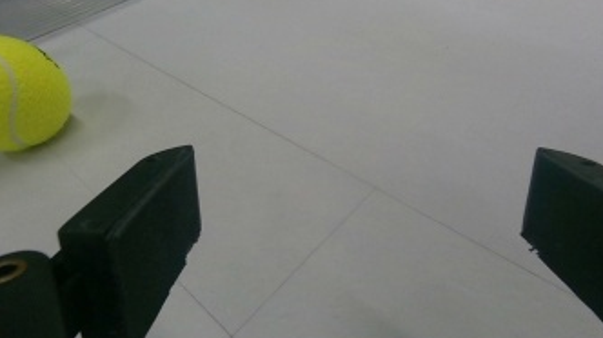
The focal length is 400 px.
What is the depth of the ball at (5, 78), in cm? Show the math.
Actual size ≈ 6.4 cm
Edges: (5, 37), (5, 151)
Apparent size = 151 - 37 = 114 px
Depth = focal length · actual size / apparent size = 400 · 6.4 / 114 = 22.5 cm
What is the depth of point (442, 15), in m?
0.323
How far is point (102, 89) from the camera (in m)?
0.285
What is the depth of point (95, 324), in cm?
6.5
